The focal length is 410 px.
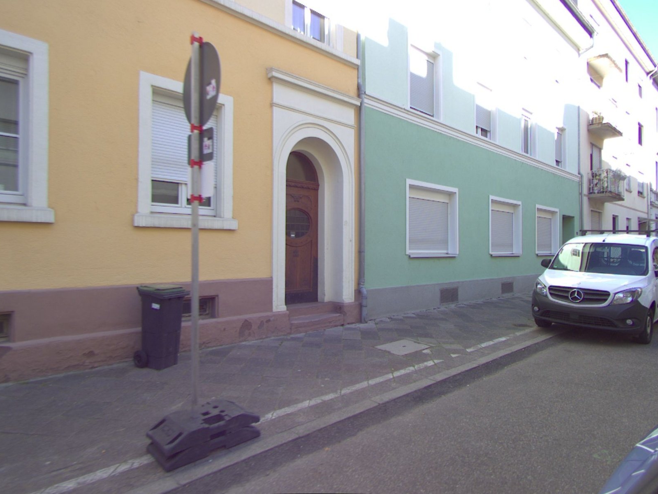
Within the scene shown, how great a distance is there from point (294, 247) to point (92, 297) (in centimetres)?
356

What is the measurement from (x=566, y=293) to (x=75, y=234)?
756 cm

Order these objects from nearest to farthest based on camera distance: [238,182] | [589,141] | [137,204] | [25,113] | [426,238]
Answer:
[25,113], [238,182], [137,204], [426,238], [589,141]

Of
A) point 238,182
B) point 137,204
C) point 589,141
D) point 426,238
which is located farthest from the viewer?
point 589,141

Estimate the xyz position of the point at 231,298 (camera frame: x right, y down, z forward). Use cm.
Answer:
(-144, 72, 598)

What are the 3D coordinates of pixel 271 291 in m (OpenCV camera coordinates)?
(-0.92, 0.68, 6.47)

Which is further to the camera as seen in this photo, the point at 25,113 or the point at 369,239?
the point at 369,239

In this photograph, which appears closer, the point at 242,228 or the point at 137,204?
the point at 242,228

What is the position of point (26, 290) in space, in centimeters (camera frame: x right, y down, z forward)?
(-323, 45, 430)

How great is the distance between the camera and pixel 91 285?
4786 millimetres

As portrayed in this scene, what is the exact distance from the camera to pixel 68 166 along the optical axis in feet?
15.3

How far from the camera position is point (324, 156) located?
25.6 ft

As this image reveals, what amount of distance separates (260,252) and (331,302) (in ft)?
6.29

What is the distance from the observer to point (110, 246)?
4.93 m

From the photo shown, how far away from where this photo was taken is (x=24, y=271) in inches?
172

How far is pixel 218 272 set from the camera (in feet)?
19.4

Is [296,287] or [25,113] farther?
[296,287]

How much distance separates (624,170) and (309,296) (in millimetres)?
21609

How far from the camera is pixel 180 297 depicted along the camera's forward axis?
4950mm

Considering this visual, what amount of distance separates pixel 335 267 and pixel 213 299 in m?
2.64

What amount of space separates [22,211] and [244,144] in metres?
3.00

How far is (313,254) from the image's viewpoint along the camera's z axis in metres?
7.85

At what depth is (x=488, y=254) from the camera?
1152 cm
